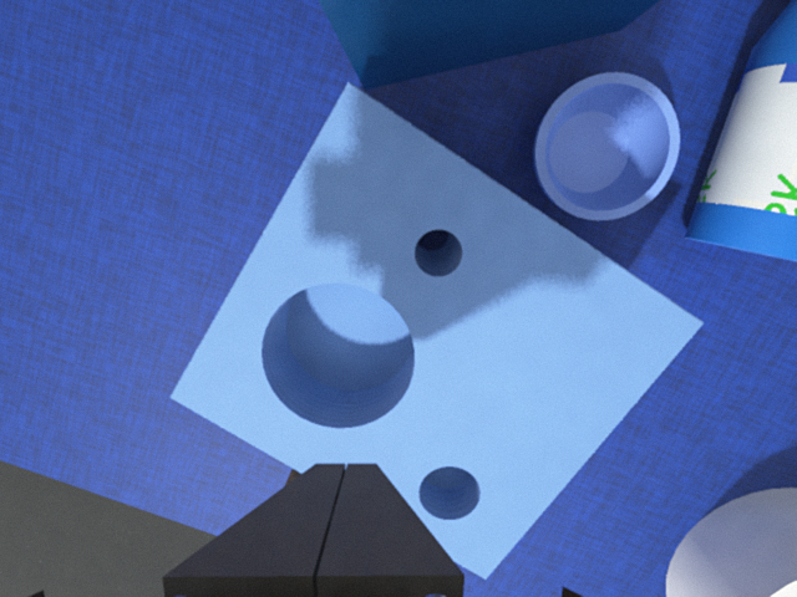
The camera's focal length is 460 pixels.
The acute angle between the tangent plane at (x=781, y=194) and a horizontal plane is 23 degrees.
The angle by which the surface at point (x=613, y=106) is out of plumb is 33 degrees.
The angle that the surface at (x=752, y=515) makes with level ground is 90 degrees.
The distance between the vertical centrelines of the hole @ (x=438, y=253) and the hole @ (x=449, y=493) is 90 mm.
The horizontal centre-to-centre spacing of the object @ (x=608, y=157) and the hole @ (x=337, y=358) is 125 mm.
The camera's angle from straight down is 14 degrees.
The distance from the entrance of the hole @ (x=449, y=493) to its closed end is 19 mm.
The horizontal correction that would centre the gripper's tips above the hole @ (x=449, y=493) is 47 mm.
